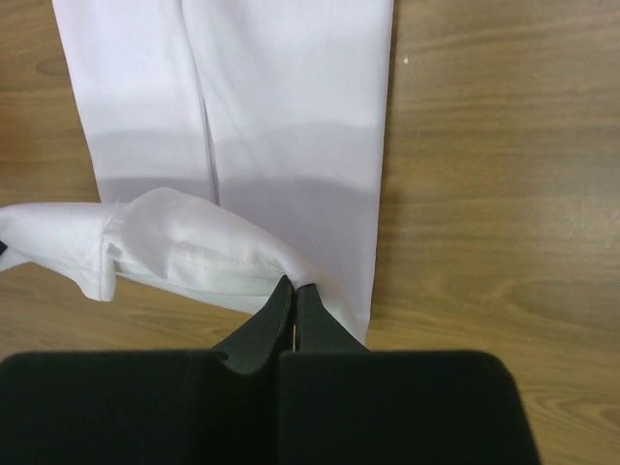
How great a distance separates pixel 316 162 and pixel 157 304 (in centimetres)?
21.0

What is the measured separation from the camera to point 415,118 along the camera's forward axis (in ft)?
0.610

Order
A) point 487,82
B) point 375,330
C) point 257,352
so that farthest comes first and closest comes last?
point 375,330 > point 487,82 > point 257,352

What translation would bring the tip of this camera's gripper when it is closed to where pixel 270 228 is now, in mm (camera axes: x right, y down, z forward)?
(-20, -24, 90)

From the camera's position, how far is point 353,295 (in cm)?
23.3

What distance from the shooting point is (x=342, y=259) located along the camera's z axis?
22.8 cm

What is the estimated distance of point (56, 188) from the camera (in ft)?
1.064

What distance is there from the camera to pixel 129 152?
0.868 feet

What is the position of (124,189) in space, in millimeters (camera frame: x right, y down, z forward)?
(-140, -34, 281)

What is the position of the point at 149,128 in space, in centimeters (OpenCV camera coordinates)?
(-10.7, -7.0, 24.9)

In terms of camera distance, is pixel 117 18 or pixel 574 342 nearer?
pixel 574 342

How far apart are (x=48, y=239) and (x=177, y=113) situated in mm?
102

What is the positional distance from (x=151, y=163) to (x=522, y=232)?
0.231 metres

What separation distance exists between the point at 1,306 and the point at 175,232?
17.65 inches

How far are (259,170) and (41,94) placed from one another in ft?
0.650

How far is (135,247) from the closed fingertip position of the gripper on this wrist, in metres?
0.075

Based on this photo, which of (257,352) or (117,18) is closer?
(257,352)

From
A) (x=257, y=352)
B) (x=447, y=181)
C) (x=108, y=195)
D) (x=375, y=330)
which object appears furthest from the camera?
(x=108, y=195)

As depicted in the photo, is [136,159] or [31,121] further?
[31,121]

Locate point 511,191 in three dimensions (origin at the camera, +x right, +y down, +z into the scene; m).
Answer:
(0.095, -0.021, 0.181)

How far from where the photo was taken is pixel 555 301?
19.3 cm

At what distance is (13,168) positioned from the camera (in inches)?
13.33

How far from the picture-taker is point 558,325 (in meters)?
0.197

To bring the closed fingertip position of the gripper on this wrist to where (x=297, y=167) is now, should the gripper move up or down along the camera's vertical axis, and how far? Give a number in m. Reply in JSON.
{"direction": "up", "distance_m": 0.058}

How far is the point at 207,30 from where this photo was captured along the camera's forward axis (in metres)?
0.205

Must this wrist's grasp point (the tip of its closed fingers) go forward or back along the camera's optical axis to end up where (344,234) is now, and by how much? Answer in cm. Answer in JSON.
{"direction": "forward", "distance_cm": 7.2}

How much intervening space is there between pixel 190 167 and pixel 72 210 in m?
0.075
